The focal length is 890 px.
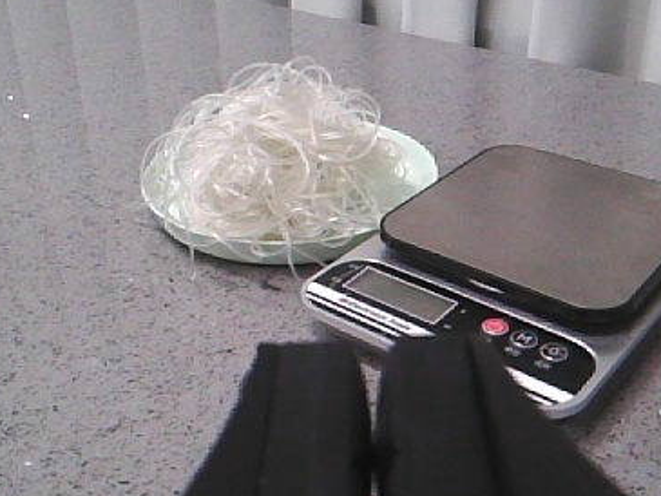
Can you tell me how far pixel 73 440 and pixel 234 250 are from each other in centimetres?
14.4

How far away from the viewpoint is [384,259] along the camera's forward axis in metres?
0.468

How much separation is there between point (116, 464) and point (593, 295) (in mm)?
221

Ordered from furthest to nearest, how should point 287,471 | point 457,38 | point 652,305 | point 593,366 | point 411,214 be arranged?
1. point 457,38
2. point 411,214
3. point 652,305
4. point 593,366
5. point 287,471

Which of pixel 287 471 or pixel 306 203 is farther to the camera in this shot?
pixel 306 203

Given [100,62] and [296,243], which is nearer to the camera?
[296,243]

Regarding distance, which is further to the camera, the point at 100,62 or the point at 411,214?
the point at 100,62

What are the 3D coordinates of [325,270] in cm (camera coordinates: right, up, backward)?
(-0.3, -1.1, -46.1)

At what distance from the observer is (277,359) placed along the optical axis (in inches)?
4.09

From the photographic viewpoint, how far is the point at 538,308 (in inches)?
16.56

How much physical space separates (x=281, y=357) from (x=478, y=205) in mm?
396

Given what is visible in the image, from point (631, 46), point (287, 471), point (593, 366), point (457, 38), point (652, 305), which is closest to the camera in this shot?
point (287, 471)

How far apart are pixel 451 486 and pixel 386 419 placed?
1.3 centimetres

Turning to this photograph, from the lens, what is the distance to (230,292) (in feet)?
1.590

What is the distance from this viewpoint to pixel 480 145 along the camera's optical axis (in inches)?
25.60

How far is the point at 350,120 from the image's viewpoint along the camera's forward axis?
0.547 metres

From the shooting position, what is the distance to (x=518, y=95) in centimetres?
74.2

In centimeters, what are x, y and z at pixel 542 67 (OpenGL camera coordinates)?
(19.4, 16.4, -80.1)

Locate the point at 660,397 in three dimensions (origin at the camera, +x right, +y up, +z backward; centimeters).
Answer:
(14.7, -6.6, -40.6)

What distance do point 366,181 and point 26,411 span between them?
0.754 ft

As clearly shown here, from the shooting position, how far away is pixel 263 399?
0.096m

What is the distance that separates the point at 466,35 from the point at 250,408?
32.66 inches

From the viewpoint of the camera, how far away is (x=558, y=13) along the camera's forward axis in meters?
0.801
